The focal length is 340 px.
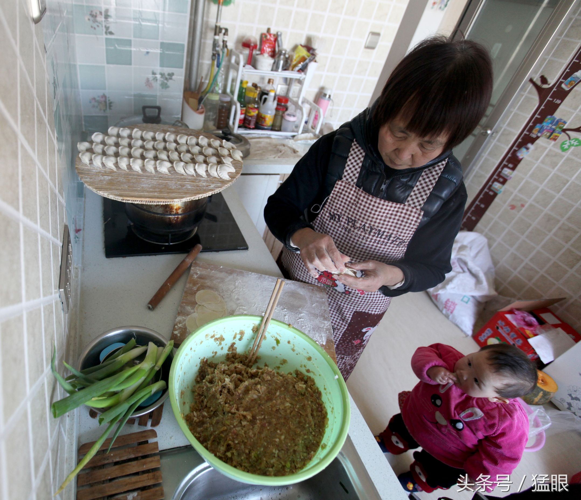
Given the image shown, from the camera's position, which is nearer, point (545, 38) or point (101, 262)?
point (101, 262)

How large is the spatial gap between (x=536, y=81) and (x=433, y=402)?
7.55ft

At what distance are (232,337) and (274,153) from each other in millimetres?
1350

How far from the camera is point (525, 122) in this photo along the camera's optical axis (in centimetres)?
241

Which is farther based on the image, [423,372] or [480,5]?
[480,5]

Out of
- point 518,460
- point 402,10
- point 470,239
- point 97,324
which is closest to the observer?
point 97,324

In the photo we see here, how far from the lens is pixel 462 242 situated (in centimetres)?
267

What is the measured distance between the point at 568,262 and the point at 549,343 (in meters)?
0.56

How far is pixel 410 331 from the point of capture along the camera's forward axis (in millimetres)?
2367

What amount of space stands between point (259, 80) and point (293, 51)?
0.85 ft

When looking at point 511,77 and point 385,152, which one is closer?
point 385,152

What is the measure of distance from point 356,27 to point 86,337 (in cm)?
218

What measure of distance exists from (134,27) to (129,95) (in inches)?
10.1

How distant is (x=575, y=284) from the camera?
223 cm

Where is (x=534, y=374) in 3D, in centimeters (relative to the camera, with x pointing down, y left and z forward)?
(41, -80, 112)

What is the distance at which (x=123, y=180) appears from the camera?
2.90ft

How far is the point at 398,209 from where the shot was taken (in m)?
0.99

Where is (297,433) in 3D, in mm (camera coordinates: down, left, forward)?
(336, -13, 629)

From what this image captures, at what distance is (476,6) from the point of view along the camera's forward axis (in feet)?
7.02

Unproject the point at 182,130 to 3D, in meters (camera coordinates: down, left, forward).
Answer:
(-0.43, 0.39, 1.22)

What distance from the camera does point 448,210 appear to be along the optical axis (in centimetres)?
99

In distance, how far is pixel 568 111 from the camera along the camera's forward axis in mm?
2193

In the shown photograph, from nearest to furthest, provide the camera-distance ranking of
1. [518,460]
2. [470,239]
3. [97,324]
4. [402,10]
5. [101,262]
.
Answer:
[97,324] < [101,262] < [518,460] < [402,10] < [470,239]
